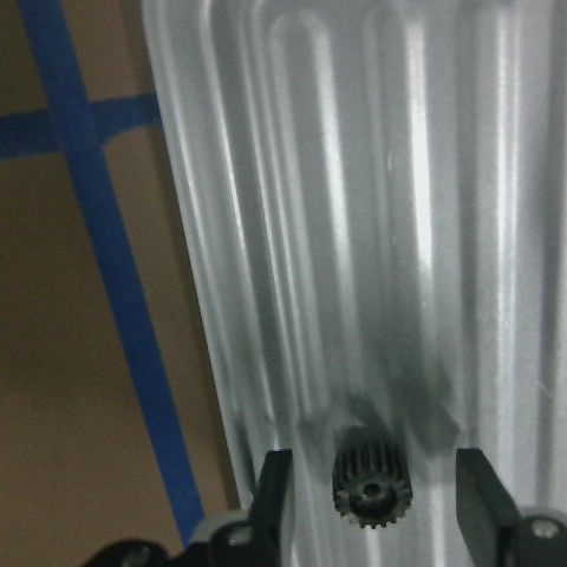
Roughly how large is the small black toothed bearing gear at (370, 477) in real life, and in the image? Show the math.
Actual size ≈ 2.2 cm
Endpoints: (367, 442), (376, 527)
Apparent size = √((376 − 367)² + (527 − 442)²) = 85 px
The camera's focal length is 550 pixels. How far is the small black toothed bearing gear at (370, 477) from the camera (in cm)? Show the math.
Depth = focal length × actual size / apparent size = 550 × 2.2 / 85 = 14.2 cm
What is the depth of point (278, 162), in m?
0.131
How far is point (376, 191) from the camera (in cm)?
13.2
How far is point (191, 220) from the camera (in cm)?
13.4
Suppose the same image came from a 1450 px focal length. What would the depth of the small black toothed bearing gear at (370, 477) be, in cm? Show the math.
Depth = focal length × actual size / apparent size = 1450 × 2.2 / 85 = 37.5 cm
